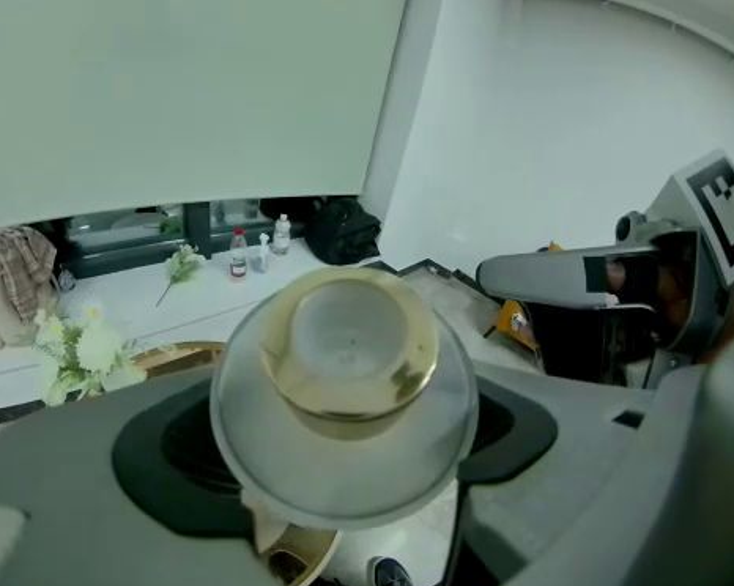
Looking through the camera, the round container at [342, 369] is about 7.3 cm away.
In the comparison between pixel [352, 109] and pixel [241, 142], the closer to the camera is pixel [241, 142].
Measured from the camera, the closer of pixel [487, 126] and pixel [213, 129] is pixel [213, 129].
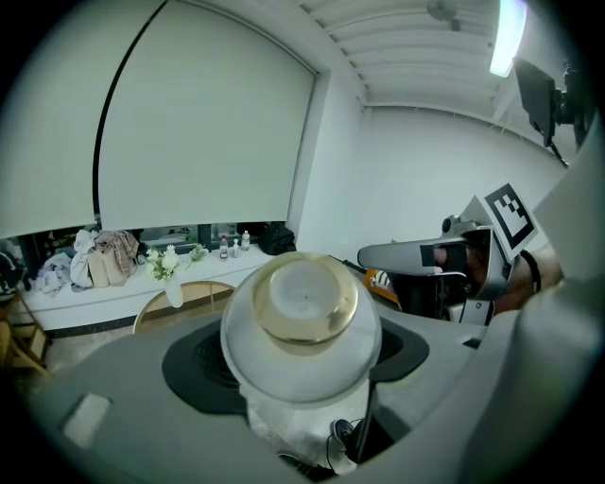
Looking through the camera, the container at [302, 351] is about 6.2 cm away.
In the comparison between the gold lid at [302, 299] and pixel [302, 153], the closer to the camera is the gold lid at [302, 299].
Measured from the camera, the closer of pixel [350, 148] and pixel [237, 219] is pixel [237, 219].
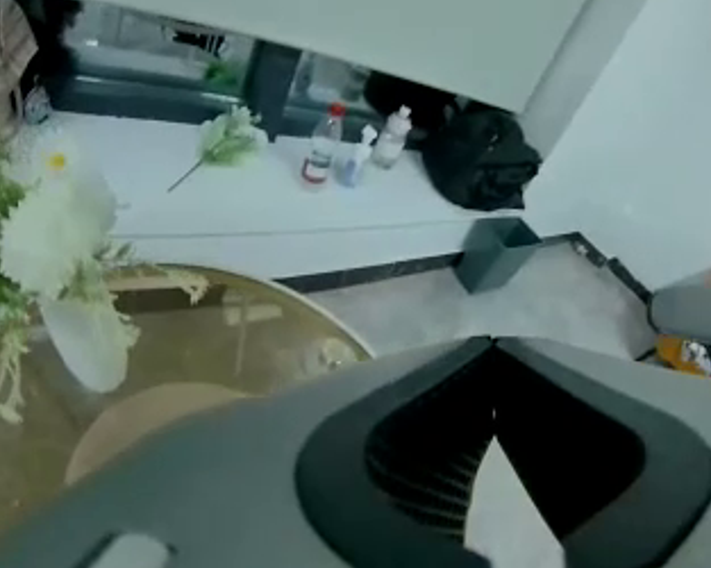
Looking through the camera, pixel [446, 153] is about 103.2 cm away.
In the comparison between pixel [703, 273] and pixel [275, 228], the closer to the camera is pixel [275, 228].
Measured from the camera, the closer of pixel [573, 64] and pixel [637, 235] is pixel [573, 64].
